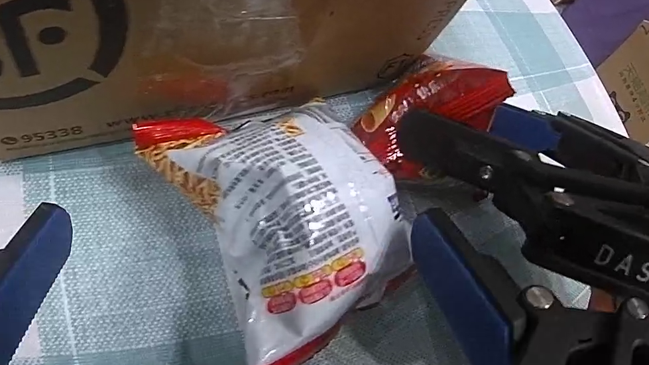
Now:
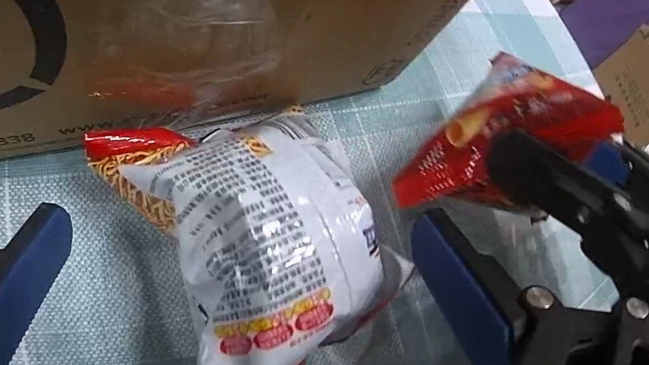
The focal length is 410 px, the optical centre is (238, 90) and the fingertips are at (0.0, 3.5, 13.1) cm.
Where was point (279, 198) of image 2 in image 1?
[314, 169]
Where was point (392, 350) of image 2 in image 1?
[418, 320]
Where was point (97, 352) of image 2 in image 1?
[142, 332]
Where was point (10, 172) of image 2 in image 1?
[54, 166]
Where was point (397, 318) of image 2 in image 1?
[420, 291]
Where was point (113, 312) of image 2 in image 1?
[157, 292]
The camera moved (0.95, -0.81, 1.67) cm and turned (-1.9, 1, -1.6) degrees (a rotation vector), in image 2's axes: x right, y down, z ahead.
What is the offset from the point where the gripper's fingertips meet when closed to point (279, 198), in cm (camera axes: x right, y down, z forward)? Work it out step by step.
In image 1: (314, 169)
Lens distortion: small
Corrected for the turn = (314, 169) rotated by (1.9, -1, 1.6) degrees = (304, 157)
Shift in y = 157 - 198 = -41 px
Pixels from centre = 157 - 90 = 67 px
Depth = (focal length * move down - pixels from centre * move ahead) / shift = (410 * (-0.81) - 67 * 1.67) / (-41) = (-332.1 - 111.89) / (-41) = -443.99 / (-41) = 10.8 cm
Right of the camera = (x - centre x) * depth / focal length = (279 - 238) * 10.8 / 410 = 1.1 cm
Down from the camera = (y - centre y) * depth / focal length = (198 - 90) * 10.8 / 410 = 2.8 cm
Offset = (right, down, depth) - fingertips = (1.1, 2.8, 10.8) - (0.0, 3.5, 13.1) = (1.1, -0.7, -2.3) cm
Between the fingers? maybe
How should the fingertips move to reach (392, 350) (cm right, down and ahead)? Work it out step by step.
In image 1: (418, 320)
Lens distortion: too large to triangulate
Depth by eye ≈ 14.8 cm
Right of the camera ≈ 7.0 cm
Down from the camera ≈ 11.8 cm
Offset = (right, down, depth) - fingertips = (7.0, 11.8, 14.8) - (0.0, 3.5, 13.1) = (7.0, 8.3, 1.7) cm
Between the fingers? no
